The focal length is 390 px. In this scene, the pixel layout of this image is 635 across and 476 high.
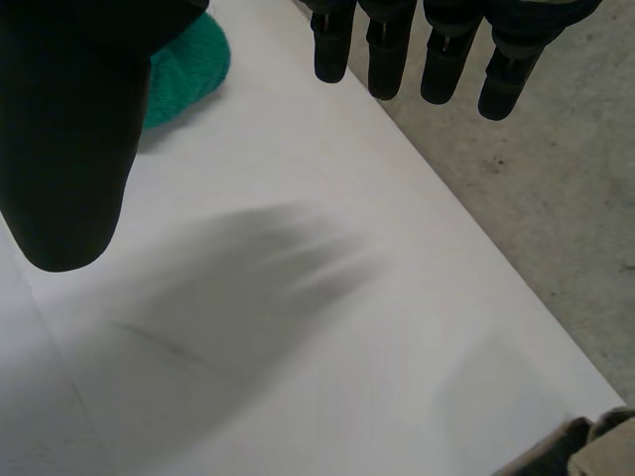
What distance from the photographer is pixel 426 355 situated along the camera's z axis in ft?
0.945

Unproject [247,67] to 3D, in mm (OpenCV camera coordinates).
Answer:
(-68, -172, 401)

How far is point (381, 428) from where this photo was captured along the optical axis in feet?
0.724

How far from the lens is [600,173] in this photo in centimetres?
47.7

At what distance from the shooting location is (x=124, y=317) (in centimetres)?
17.3

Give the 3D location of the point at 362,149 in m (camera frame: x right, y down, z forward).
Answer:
(0.057, -0.100, 0.459)

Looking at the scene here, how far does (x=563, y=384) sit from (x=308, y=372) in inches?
13.55

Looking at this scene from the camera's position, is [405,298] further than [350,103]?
No

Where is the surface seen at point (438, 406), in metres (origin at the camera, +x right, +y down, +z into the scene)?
(0.083, 0.115, 0.261)

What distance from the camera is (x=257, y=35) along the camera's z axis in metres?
0.476

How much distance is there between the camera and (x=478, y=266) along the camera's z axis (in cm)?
46.5

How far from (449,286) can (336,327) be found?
0.179 meters

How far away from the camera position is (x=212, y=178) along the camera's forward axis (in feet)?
0.866

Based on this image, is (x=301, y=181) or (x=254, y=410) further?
(x=301, y=181)

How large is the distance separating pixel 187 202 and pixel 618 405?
566 mm

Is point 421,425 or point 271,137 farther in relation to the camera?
point 271,137

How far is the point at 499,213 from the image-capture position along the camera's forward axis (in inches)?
21.84

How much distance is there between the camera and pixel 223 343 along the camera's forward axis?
193mm

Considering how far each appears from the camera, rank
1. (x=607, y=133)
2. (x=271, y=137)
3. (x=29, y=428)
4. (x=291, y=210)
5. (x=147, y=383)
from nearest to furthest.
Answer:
(x=29, y=428) < (x=147, y=383) < (x=291, y=210) < (x=271, y=137) < (x=607, y=133)

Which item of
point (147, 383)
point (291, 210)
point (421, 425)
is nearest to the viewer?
point (147, 383)

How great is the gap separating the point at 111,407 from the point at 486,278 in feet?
1.369

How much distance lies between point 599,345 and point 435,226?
290 mm

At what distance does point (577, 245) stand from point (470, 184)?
0.158 meters
